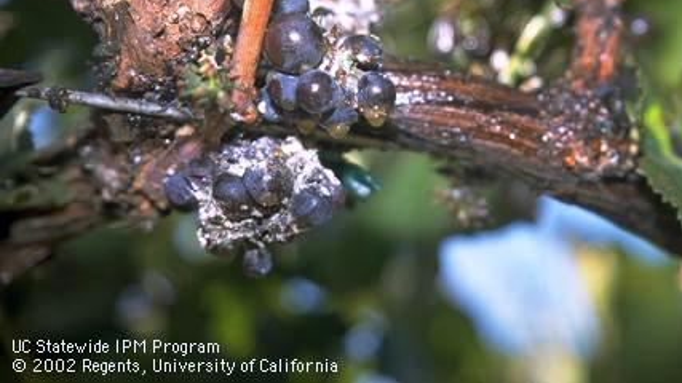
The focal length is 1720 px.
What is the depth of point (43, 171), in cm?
55.9
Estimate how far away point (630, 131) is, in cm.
55.6
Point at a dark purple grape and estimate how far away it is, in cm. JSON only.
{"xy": [293, 43], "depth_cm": 45.6}
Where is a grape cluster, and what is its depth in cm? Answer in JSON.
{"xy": [320, 58], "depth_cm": 46.2}
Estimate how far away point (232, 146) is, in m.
0.479
